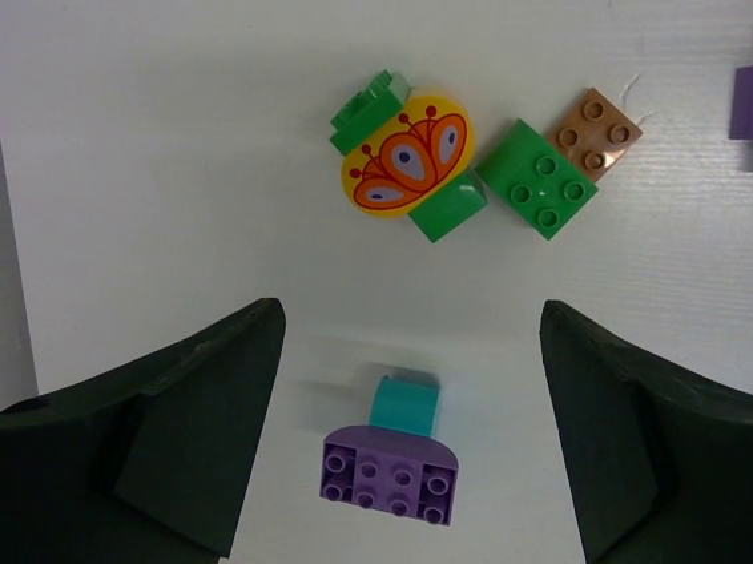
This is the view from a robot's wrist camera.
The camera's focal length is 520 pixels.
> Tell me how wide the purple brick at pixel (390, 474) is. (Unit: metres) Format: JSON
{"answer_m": 0.04}
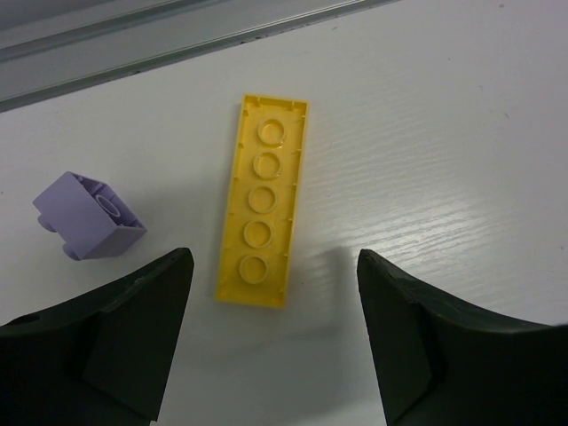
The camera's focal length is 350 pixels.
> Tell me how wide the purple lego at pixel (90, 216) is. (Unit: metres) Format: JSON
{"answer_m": 0.04}
